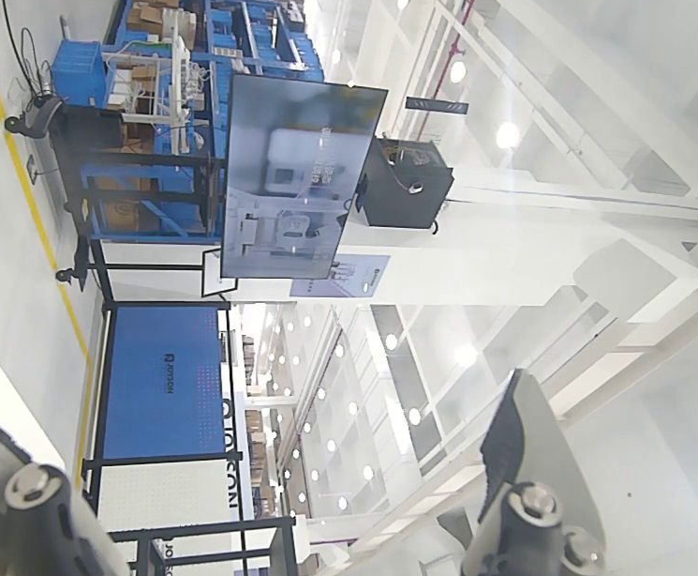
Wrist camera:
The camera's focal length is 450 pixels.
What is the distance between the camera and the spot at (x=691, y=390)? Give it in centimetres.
That's 459.1 centimetres.

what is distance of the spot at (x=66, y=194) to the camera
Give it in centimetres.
Looks like 280.8 centimetres.

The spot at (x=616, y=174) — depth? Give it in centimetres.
It's about 448.4 centimetres away.

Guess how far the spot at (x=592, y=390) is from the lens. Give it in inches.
Close to 200.2 inches.

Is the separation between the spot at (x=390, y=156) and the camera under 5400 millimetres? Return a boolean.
True

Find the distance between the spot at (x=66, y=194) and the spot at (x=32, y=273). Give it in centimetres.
Straight line: 78.9 centimetres.

